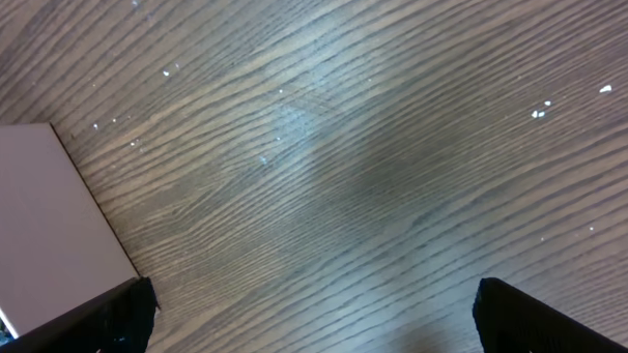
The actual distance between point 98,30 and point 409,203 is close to 27.0 cm.
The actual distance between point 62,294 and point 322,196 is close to 19.0 cm.
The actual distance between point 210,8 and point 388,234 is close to 21.3 cm.
